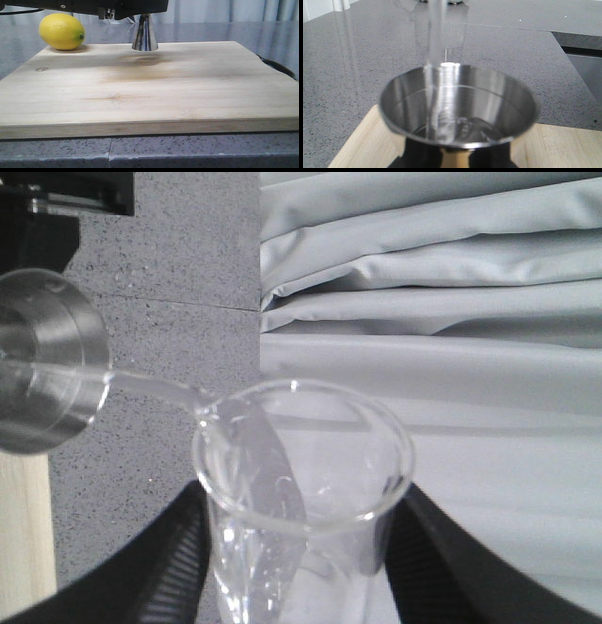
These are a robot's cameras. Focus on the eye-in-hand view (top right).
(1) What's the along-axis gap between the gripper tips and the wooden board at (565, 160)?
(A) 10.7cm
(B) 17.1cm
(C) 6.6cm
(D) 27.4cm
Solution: A
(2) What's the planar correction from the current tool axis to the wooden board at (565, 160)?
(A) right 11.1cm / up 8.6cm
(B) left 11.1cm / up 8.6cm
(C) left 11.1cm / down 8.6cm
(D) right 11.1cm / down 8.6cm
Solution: D
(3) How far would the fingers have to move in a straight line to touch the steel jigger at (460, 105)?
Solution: 3.2cm
